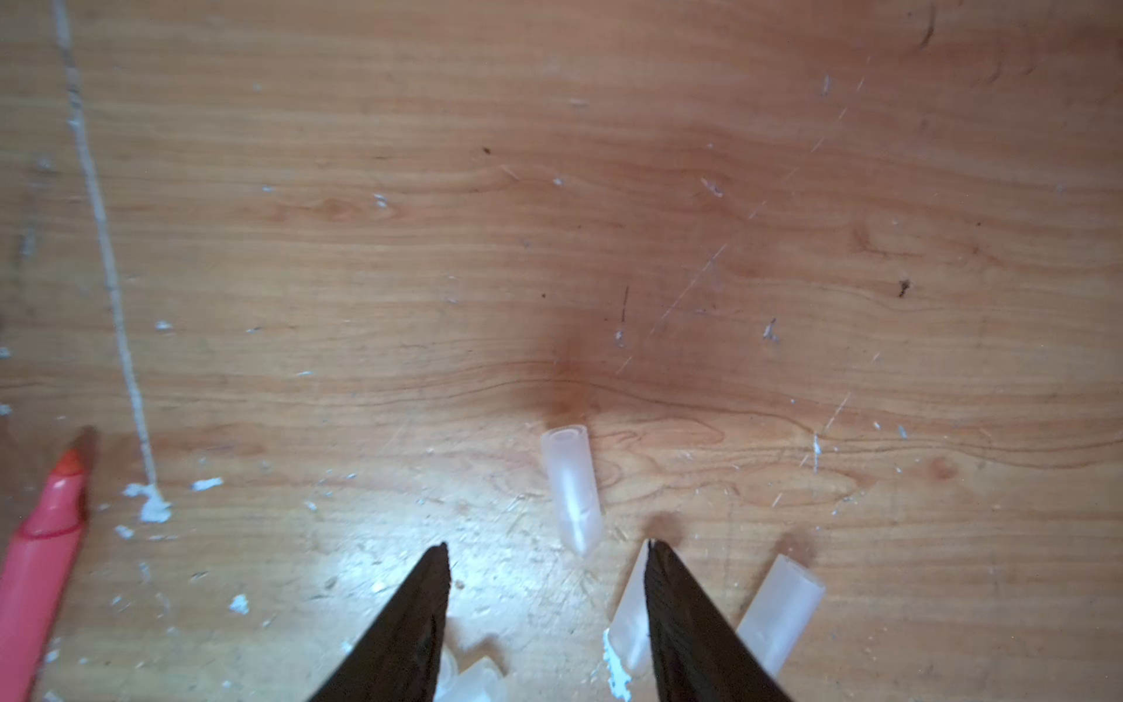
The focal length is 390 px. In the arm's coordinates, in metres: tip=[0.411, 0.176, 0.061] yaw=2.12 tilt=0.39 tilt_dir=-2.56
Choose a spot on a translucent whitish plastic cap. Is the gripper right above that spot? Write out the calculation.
Translucent whitish plastic cap: at (567, 457)
Spot straight below the gripper: (546, 486)
Offset right in the image: about 0.007 m
Offset up in the image: about 0.011 m
Image right, in the arm's axes = (cos(yaw), sin(yaw)) = (cos(2.12), sin(2.12)) = (-0.522, 0.853)
Image up, in the arm's axes = (-sin(yaw), cos(yaw)) = (-0.853, -0.522)
Move = offset right * image right + offset up * image up = 0.007 * (-0.522, 0.853) + 0.011 * (-0.853, -0.522) = (-0.013, 0.000) m
New position = tip + move = (0.411, 0.176) + (-0.013, 0.000) = (0.398, 0.176) m
Distance to move = sqrt((-0.013)^2 + 0.000^2) = 0.013 m
Lined up (within 0.02 m)? 0.013 < 0.02, so yes
